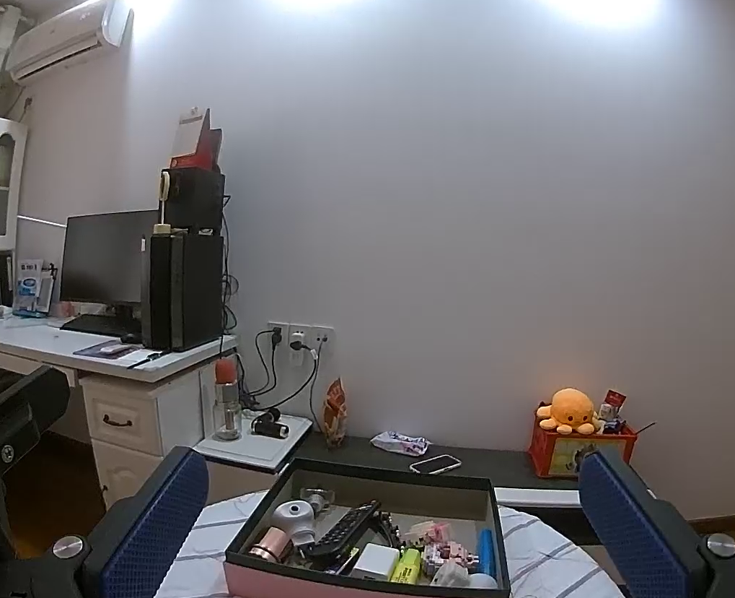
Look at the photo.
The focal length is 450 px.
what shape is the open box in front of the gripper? rectangular
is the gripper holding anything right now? no, nothing
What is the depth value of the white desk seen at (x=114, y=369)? ~1.104 m
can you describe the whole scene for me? it's a room with a plain pale wall, a white desk on the left with a monitor and black computer case, and an air conditioner up high. in front there's an open box full of small odds and ends on a white marbled table, between the two blue gripper pads. a low dark surface along the wall holds a phone, some packets and a red container with an orange octopus plush.
